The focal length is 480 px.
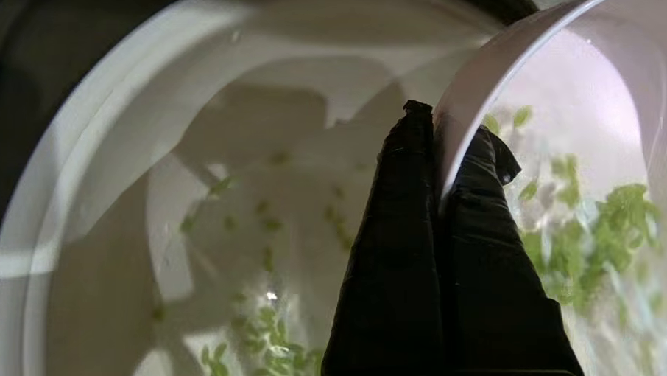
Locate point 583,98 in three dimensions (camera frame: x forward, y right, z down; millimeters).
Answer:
(157, 86, -31)

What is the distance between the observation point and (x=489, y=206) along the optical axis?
0.096 meters

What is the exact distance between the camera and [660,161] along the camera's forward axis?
0.167 m

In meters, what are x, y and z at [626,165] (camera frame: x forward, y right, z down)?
(0.167, 0.107, -0.008)

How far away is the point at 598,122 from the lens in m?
0.161

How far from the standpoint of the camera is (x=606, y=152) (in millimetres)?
165

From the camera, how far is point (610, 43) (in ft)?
0.486

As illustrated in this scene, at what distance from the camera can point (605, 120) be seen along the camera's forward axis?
16.1cm

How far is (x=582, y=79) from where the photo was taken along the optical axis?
0.155 m

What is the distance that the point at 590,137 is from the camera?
0.533 ft

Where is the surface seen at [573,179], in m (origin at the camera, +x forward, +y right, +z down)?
(0.166, 0.086, -0.003)

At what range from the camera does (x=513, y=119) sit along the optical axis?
0.513 ft
